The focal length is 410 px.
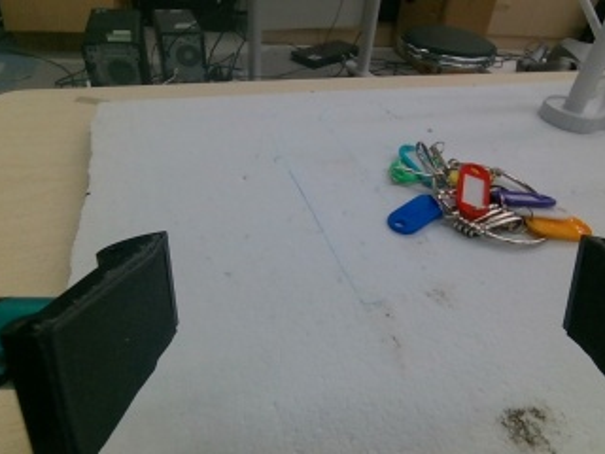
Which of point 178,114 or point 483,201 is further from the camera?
point 178,114

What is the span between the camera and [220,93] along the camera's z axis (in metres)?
0.42

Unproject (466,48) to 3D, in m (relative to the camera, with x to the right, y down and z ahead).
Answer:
(0.500, -0.546, 1.218)

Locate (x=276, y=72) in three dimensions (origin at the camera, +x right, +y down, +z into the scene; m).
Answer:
(-0.126, -0.780, 2.087)

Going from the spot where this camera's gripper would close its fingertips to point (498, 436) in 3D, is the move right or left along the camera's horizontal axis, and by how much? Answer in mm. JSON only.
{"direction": "right", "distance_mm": 64}

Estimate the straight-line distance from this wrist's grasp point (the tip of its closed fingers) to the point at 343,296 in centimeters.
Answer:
10.7

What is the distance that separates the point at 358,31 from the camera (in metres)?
2.30

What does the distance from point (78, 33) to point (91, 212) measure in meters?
2.23

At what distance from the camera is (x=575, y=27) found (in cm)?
269.6

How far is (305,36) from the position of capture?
93.24 inches

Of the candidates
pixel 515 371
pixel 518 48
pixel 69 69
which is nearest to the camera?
pixel 515 371

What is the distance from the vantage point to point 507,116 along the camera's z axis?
405 mm

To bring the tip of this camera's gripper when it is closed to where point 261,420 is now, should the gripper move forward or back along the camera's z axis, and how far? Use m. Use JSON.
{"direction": "forward", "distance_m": 0.052}

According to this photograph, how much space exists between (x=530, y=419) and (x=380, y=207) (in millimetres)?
149

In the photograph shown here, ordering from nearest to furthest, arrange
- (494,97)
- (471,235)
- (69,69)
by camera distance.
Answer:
(471,235)
(494,97)
(69,69)

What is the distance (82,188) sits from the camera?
0.976 feet

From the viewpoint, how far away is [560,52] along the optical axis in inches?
79.89

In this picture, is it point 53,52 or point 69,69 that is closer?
point 69,69

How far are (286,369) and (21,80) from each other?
7.107ft

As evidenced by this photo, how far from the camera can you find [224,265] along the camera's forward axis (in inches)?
8.95

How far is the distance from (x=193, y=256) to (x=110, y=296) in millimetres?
165

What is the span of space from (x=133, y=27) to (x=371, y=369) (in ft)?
5.00

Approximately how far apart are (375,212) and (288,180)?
66 millimetres

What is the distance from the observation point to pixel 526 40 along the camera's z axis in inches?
107.38

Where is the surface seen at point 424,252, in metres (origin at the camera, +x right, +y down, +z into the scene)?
(0.074, 0.015, 0.243)

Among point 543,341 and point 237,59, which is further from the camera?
point 237,59

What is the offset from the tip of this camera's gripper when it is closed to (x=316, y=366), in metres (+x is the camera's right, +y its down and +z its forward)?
(-0.010, 0.055, 0.072)
